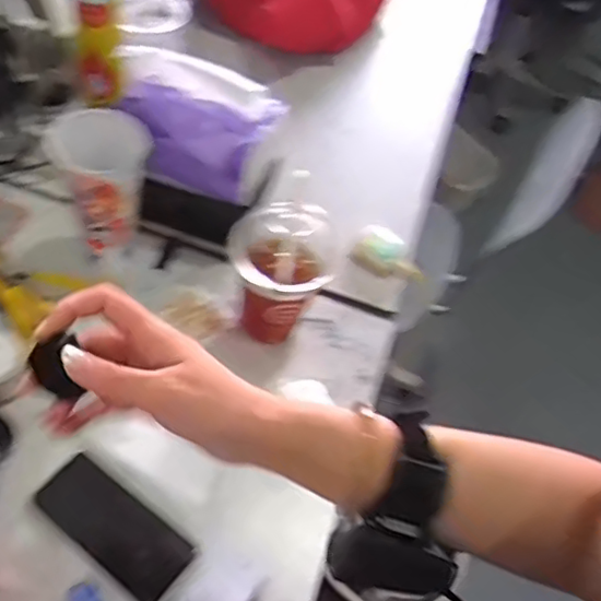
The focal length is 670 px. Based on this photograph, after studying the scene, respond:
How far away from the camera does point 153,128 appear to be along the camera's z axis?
684 millimetres

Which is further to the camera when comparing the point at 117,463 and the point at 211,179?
the point at 211,179

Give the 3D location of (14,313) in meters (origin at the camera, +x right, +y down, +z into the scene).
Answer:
(-0.286, 0.013, 0.654)

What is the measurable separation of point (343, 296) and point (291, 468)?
375 mm

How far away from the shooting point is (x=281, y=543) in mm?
566

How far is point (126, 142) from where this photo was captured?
0.656 meters

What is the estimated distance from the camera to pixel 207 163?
0.688 m

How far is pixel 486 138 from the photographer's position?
9.137 feet

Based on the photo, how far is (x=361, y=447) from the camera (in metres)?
0.395

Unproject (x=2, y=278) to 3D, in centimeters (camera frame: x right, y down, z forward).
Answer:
(-30.8, -2.3, 67.7)

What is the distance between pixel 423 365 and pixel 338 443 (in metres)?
1.317

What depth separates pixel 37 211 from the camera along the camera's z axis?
0.763 m

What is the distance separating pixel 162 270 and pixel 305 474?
1.274 ft

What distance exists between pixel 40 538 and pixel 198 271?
34.1cm

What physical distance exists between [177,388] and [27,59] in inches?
22.16

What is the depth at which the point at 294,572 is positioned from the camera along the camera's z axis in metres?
0.559

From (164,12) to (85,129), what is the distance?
0.690ft

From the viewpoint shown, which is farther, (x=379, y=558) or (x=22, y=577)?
(x=22, y=577)

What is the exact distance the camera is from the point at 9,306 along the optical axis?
653 millimetres

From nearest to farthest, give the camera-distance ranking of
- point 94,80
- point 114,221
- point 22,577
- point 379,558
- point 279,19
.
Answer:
1. point 379,558
2. point 22,577
3. point 114,221
4. point 94,80
5. point 279,19

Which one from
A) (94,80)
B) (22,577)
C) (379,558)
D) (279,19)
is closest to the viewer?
(379,558)

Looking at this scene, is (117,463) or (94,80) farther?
(94,80)

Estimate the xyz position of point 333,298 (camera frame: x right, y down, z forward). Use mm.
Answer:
(35, 0, 757)
